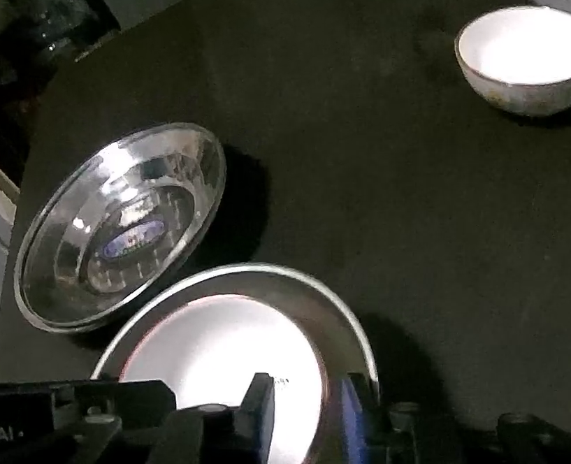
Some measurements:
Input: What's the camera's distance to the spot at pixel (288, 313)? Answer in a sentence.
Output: From where the picture was taken, the spot at pixel (288, 313) is about 184 mm away.
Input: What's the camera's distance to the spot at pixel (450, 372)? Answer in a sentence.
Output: From where the picture was taken, the spot at pixel (450, 372) is about 205 mm away.
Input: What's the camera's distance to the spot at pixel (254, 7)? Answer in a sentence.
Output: From where the picture was taken, the spot at pixel (254, 7) is about 513 mm away.
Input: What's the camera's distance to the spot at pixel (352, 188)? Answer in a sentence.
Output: From where the picture was taken, the spot at pixel (352, 188) is about 294 mm away.
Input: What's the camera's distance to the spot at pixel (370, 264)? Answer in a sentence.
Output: From where the picture was taken, the spot at pixel (370, 264) is about 257 mm away.
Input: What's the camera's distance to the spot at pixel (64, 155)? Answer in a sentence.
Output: From where the picture was taken, the spot at pixel (64, 155) is about 473 mm away.
